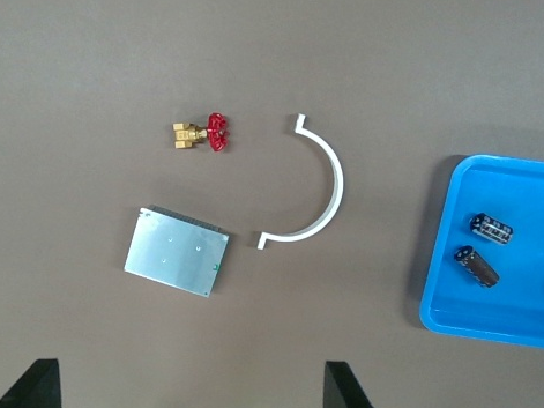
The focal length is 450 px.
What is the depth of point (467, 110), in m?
0.615
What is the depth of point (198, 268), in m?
0.643
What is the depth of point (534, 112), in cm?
61.1
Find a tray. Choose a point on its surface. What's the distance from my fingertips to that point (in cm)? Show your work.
Where the fingertips would meet: pixel (191, 385), depth ≈ 16.4 cm
Tray: pixel (537, 197), depth ≈ 63.1 cm
Forward = object depth - fingertip depth = 63.1 - 16.4 = 46.7 cm
Right of the fingertips ≈ 46.2 cm
Down from the fingertips ≈ -9.0 cm
Straight-line distance = √(forward² + right² + down²) = √(46.7² + 46.2² + (-9.0)²) = 66.3 cm
